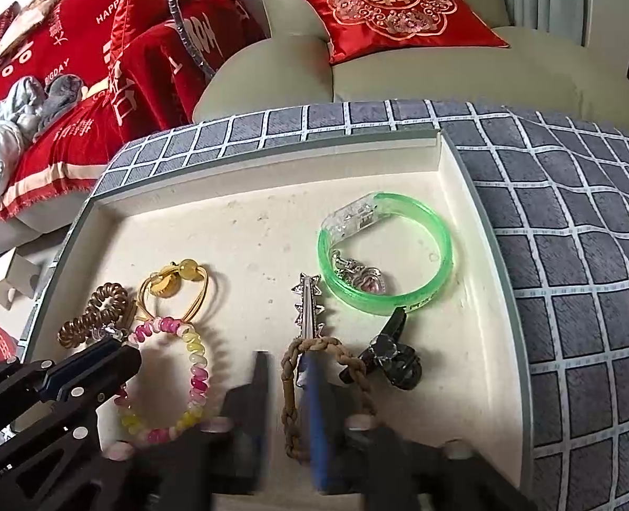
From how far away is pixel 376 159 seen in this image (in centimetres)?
20.9

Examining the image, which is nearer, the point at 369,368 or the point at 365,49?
the point at 369,368

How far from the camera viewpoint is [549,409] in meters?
0.12

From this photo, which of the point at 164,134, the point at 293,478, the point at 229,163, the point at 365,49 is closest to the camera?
the point at 293,478

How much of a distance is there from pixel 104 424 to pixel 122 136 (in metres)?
0.72

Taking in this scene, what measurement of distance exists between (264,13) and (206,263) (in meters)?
1.38

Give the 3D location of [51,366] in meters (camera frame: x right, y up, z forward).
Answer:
(-0.137, -0.056, 0.121)

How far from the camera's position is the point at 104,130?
2.320 ft

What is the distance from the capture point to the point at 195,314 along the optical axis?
0.575 feet

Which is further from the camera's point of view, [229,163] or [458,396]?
[229,163]

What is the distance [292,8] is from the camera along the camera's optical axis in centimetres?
73.6

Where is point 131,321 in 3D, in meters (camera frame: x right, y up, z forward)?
(-0.119, -0.042, 0.185)

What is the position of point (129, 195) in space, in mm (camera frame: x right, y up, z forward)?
(-152, 53, 234)

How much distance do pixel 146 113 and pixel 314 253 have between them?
71.0 cm

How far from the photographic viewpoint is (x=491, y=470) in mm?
56

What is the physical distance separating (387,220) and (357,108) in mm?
141

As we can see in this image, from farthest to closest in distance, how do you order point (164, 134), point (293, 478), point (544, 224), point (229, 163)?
point (164, 134) → point (229, 163) → point (544, 224) → point (293, 478)

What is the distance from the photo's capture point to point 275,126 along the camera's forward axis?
288 mm

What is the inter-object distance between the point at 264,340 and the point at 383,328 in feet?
0.20

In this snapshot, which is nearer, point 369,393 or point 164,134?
point 369,393

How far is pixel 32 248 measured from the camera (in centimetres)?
124.0

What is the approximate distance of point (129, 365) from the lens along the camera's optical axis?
142 mm

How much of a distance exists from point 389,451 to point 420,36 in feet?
2.39
